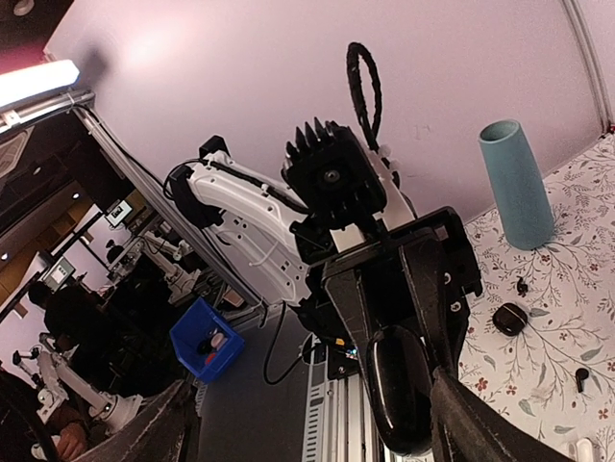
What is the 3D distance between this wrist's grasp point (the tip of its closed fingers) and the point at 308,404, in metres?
0.513

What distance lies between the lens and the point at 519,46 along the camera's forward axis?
19.77 inches

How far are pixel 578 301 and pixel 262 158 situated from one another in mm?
636

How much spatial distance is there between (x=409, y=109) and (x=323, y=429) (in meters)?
0.609

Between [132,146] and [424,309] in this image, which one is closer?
[424,309]

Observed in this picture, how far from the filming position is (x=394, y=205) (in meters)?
0.191

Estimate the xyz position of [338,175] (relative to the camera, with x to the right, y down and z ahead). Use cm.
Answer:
(1.4, -2.4, 14.7)

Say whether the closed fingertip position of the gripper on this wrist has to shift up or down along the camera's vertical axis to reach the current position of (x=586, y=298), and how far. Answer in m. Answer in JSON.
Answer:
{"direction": "down", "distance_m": 0.047}

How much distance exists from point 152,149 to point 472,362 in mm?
755

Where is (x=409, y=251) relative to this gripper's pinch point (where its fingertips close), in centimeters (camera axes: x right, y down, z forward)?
(5.0, -4.1, 6.8)

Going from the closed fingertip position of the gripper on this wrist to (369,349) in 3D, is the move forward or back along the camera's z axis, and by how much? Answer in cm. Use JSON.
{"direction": "forward", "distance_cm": 2.6}

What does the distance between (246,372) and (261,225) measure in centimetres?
49.9

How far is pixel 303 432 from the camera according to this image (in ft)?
1.608

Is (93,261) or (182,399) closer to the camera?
(182,399)

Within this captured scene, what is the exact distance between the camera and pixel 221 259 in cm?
81.7

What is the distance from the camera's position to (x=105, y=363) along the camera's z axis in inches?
110.18

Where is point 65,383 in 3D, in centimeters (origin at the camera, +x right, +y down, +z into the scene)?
(-72.5, 46.0, 71.6)

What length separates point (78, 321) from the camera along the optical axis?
257.9 centimetres

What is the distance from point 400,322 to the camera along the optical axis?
0.191 meters

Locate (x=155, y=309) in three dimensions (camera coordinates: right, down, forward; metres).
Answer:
(-1.776, 0.927, 3.434)

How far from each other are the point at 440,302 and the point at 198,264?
140.7 cm

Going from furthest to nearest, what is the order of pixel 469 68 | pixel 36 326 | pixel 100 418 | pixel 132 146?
pixel 36 326
pixel 100 418
pixel 132 146
pixel 469 68

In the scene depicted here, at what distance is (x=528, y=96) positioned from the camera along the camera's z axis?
0.551m

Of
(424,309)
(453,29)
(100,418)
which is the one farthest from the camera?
(100,418)

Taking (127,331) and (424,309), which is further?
(127,331)

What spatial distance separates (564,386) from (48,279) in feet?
12.704

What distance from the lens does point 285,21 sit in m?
0.531
